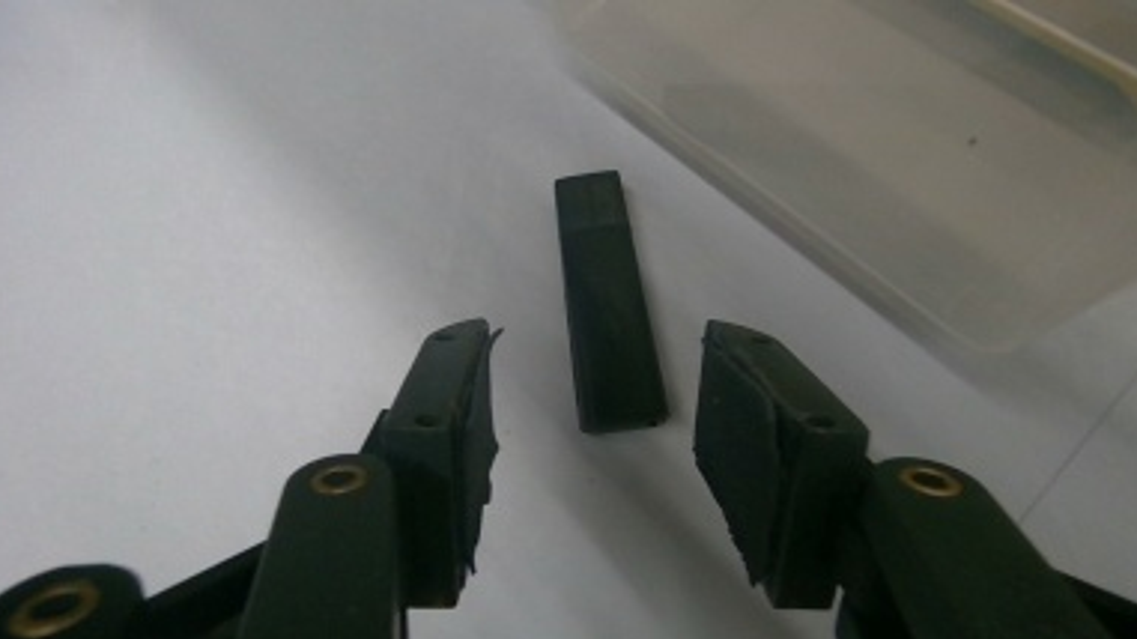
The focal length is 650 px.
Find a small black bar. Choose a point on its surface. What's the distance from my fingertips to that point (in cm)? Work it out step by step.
Where the fingertips would meet: at (596, 395), depth ≈ 11.2 cm
Small black bar: at (607, 300), depth ≈ 14.0 cm
Ahead = object depth − fingertip depth = 14.0 − 11.2 = 2.8 cm
Right of the fingertips ≈ 0.5 cm
Down from the fingertips ≈ -1.9 cm
Distance = √(ahead² + right² + down²) = √(2.8² + 0.5² + (-1.9)²) = 3.4 cm
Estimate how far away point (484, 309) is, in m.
0.15
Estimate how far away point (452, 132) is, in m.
0.17
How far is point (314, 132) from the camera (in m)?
0.17
